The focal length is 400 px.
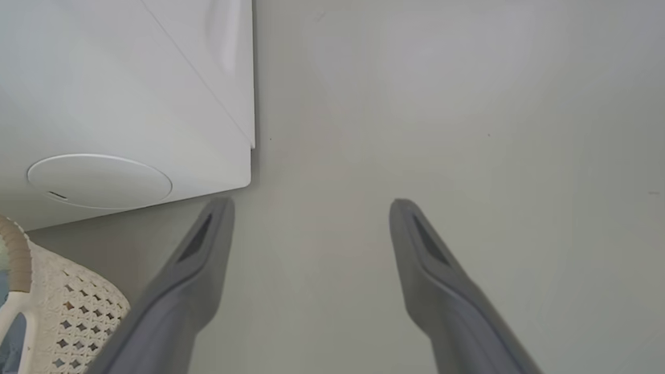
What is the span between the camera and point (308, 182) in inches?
14.61

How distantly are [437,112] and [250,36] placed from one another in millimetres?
235

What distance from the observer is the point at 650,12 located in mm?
367

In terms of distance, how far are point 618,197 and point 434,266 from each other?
11.60 inches

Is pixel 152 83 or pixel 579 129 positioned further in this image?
pixel 579 129

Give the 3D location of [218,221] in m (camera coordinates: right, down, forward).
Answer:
(-0.028, 0.008, 0.093)

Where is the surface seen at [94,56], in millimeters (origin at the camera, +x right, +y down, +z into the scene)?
(-123, -68, 190)

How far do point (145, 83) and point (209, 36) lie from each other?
0.407ft

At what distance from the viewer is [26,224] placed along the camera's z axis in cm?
35.5

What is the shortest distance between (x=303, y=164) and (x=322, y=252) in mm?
91

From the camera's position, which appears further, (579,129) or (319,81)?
(319,81)

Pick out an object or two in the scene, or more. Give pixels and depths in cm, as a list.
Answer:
- white boxy washing machine [28,18]: 16.4 cm

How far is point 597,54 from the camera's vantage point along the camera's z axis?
0.36 meters

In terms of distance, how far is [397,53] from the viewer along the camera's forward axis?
0.41 metres

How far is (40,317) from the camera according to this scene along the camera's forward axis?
22.9cm

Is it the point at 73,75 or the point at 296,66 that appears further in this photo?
the point at 296,66

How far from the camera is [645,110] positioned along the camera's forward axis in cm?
33.0

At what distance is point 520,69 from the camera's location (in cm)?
37.2
